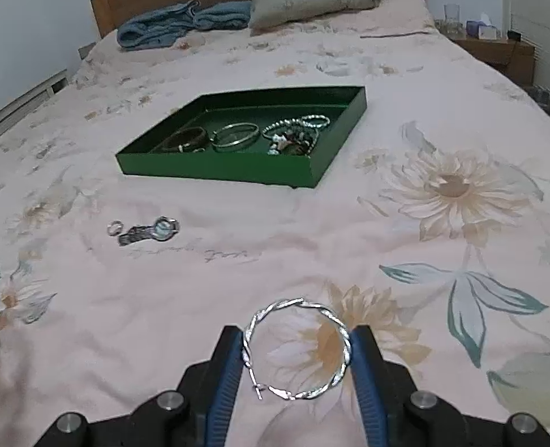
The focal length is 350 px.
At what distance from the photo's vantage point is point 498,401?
0.139 metres

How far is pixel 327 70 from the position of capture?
66.5 centimetres

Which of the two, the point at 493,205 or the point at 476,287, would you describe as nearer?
the point at 476,287

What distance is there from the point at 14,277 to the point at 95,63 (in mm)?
1563

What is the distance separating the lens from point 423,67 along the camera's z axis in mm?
614

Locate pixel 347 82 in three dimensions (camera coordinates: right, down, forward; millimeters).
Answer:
(126, -255, 583)

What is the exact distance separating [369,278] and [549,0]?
158.7cm

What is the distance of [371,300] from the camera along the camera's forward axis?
21.8 centimetres

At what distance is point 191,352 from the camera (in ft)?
0.717

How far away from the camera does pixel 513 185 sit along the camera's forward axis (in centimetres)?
26.9

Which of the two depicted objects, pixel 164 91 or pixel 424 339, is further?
pixel 164 91

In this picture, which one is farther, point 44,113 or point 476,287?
point 44,113

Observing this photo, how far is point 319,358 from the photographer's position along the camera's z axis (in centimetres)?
19.4

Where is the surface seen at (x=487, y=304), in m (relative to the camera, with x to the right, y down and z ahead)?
(0.135, 0.051, 0.188)

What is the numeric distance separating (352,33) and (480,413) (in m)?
1.124

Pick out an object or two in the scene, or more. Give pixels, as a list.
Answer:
- twisted silver bangle (280, 312)

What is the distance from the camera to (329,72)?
25.78 inches

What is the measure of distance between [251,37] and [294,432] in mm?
1357
